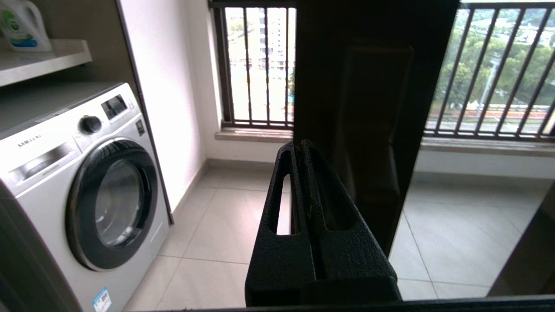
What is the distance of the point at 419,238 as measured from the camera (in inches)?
58.87

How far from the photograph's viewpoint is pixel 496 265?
1331mm

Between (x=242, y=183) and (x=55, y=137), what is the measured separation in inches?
45.91

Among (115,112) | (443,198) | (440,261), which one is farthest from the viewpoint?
(443,198)

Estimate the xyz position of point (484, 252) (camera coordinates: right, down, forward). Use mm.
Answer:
(1067, 489, 1403)

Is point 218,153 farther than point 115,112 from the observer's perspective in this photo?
Yes

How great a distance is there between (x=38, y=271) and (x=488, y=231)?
1.991 m

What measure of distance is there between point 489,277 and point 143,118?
1764mm

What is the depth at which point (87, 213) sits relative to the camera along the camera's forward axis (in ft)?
2.996

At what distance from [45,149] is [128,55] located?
2.016 feet

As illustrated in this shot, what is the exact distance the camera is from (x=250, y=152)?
2.059 m

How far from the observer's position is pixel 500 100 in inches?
77.07

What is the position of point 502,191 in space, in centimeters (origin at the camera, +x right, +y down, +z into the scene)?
(147.5, 22.3, 179.1)

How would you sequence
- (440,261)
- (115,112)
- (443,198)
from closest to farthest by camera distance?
(115,112) → (440,261) → (443,198)

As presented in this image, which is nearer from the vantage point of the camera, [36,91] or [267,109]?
[36,91]

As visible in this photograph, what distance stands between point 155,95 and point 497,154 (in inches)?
85.14

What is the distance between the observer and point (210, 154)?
2147 millimetres

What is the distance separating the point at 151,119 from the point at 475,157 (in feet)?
6.706

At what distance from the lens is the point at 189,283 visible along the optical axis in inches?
49.89

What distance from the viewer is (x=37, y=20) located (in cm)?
119.3

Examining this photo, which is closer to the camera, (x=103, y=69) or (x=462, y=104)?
(x=103, y=69)

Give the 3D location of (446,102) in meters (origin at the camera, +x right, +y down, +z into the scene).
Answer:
(1.235, -0.393, 2.002)

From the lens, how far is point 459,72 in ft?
6.194
